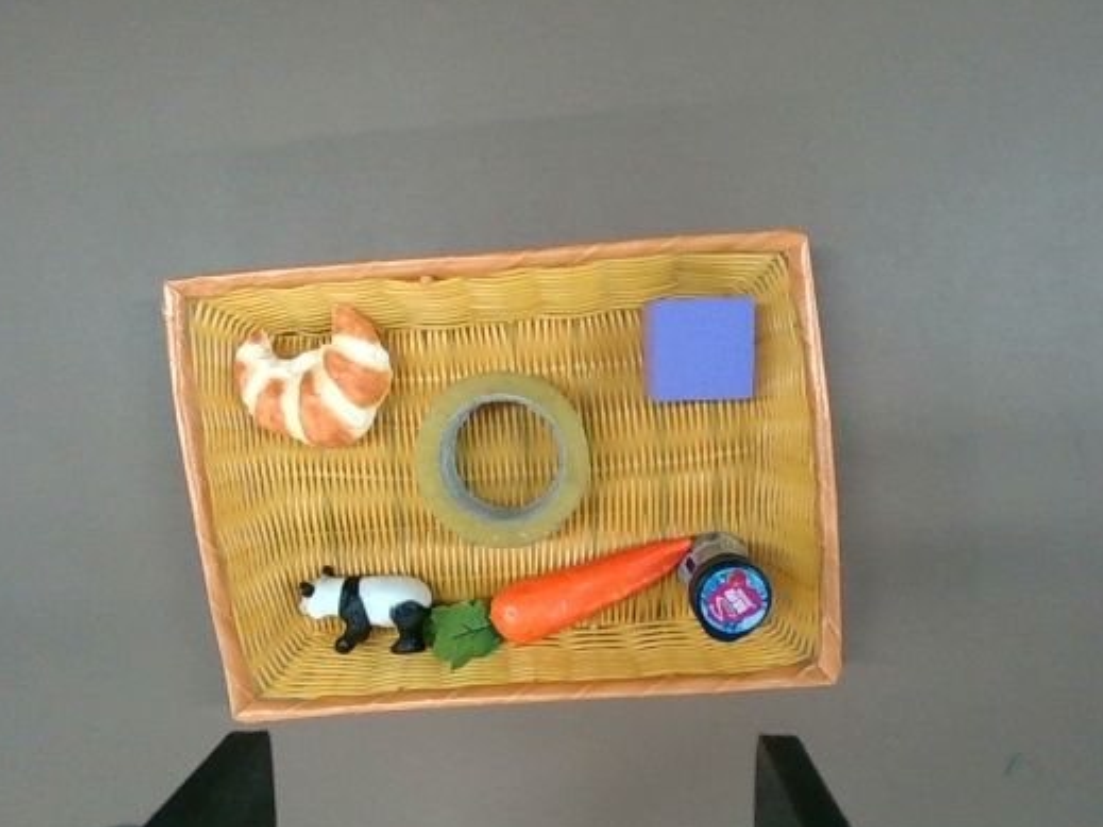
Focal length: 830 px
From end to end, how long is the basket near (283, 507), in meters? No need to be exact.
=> approx. 0.39 meters
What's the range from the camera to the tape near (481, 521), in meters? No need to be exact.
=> approx. 0.52 meters
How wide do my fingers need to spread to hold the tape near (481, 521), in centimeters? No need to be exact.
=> approx. 11 centimeters
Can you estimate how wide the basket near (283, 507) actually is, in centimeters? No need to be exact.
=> approx. 28 centimeters
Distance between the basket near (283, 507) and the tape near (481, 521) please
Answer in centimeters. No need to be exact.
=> approx. 15 centimeters
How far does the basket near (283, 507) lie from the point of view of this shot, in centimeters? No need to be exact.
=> approx. 57 centimeters
